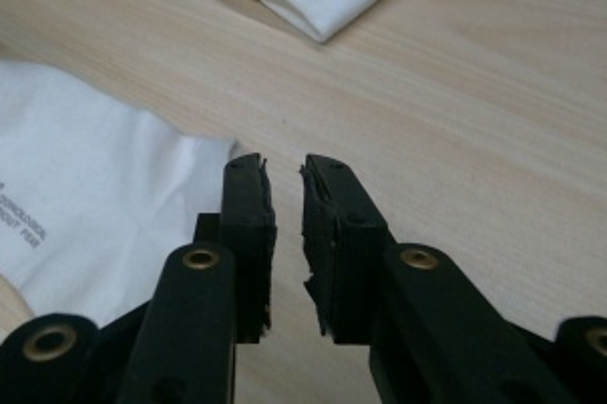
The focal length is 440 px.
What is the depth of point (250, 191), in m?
0.082
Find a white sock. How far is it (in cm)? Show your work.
Pixel: (59, 179)
Opposite edges: (7, 278), (86, 85)
Size in pixels = √((86 − 7)² + (278 − 85)²) = 209 px
Real size ≈ 8.6 cm
Distance from the camera = focal length × real size / size in pixels = 440 × 8.6 / 209 = 18.1 cm
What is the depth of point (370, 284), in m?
0.072
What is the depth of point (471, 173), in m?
0.155
